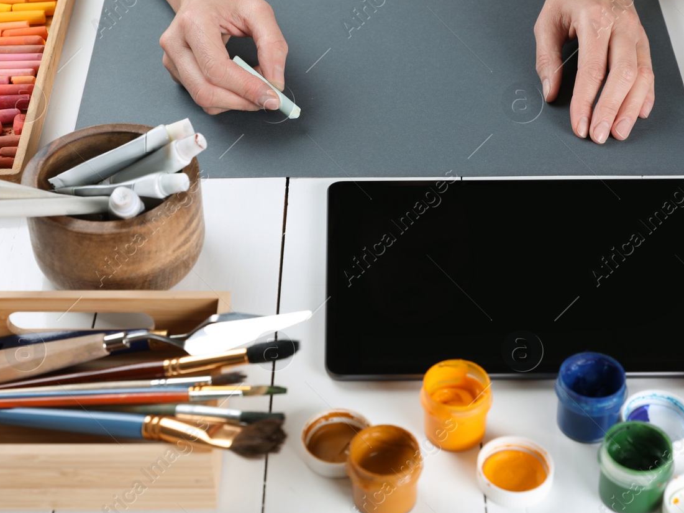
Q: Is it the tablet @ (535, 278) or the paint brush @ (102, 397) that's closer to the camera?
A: paint brush
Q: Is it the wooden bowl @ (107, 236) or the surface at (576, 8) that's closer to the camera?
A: wooden bowl @ (107, 236)
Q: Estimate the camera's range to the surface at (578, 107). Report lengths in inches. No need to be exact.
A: 34
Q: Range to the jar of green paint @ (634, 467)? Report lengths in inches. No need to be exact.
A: 26
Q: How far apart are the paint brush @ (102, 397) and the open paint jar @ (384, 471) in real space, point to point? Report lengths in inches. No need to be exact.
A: 6
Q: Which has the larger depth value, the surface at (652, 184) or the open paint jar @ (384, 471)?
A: surface at (652, 184)
